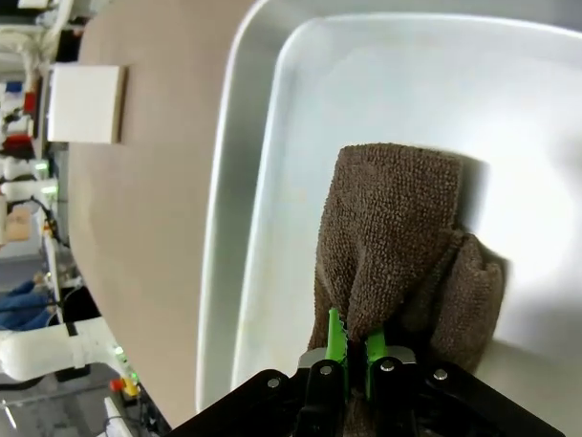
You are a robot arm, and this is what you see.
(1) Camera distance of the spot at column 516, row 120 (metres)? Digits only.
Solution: 0.108
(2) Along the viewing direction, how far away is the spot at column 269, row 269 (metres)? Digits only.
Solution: 0.214
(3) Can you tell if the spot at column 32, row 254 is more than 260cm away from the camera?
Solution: yes
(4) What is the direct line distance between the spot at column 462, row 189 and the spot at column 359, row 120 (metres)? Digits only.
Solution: 0.059
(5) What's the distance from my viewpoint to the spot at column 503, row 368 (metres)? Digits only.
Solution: 0.115
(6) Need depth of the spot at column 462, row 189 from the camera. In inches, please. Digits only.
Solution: 5.0
